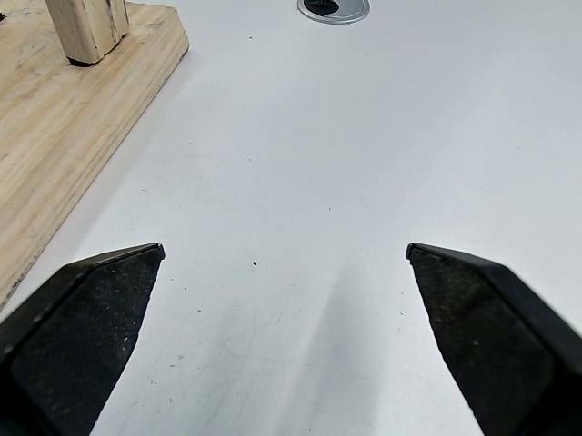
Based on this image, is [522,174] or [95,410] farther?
[522,174]

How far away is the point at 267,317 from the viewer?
0.116 metres

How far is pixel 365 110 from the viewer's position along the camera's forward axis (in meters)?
0.173

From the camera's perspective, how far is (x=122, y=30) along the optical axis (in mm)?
162

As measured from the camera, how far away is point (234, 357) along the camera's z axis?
0.357ft

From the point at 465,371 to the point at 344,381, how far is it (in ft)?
0.158

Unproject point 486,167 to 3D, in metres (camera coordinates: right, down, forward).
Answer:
(0.112, -0.038, 0.155)

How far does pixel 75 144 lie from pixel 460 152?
0.204m

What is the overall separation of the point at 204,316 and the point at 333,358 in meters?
0.055

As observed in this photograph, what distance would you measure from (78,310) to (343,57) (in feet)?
0.700

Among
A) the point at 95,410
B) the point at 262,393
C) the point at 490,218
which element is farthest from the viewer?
the point at 490,218

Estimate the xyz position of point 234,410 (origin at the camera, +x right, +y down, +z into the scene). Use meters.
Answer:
(-0.019, 0.064, 0.101)

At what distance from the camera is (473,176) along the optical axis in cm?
15.2

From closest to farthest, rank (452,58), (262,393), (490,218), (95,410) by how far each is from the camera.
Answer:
(95,410), (262,393), (490,218), (452,58)

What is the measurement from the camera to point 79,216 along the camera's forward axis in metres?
0.136

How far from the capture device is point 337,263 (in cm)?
12.8

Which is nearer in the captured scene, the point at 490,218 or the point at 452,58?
the point at 490,218

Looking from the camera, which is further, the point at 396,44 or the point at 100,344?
the point at 396,44

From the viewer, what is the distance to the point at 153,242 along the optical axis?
0.131m

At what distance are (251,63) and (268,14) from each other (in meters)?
0.062

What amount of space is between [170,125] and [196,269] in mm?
94

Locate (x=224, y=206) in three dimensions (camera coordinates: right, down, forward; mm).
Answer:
(-32, -15, 141)

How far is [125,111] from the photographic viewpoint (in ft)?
0.513
